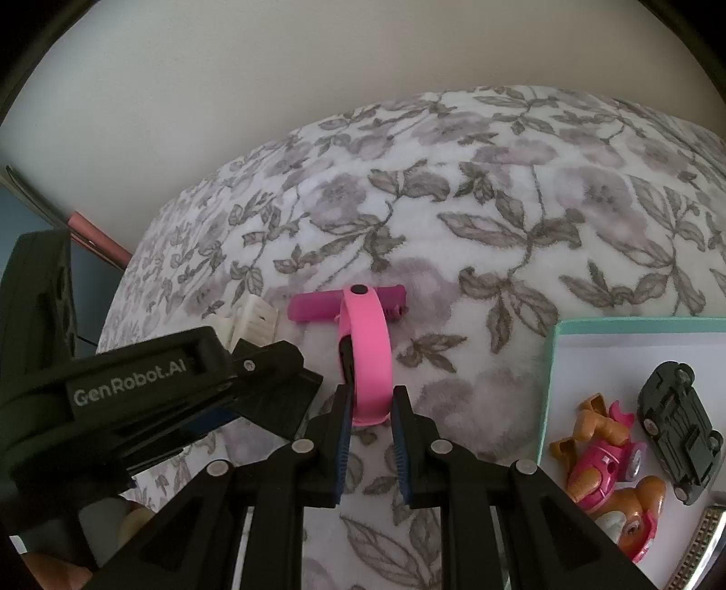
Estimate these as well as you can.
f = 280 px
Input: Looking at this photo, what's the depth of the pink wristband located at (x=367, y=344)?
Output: 10.8 cm
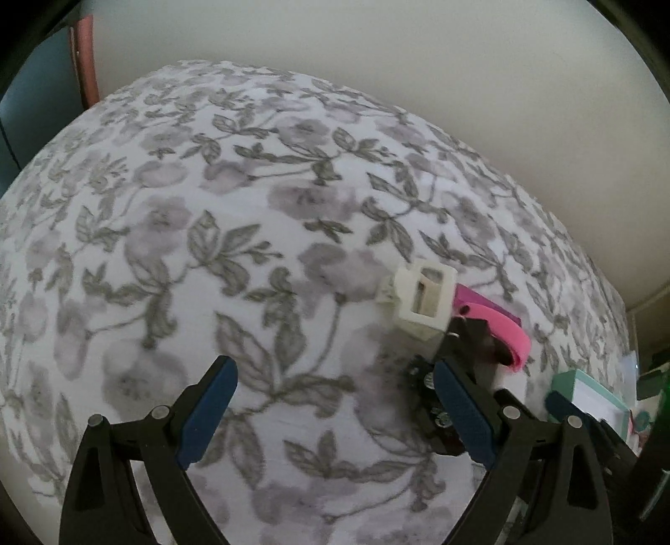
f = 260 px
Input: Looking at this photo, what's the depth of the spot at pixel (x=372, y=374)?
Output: 16.0 cm
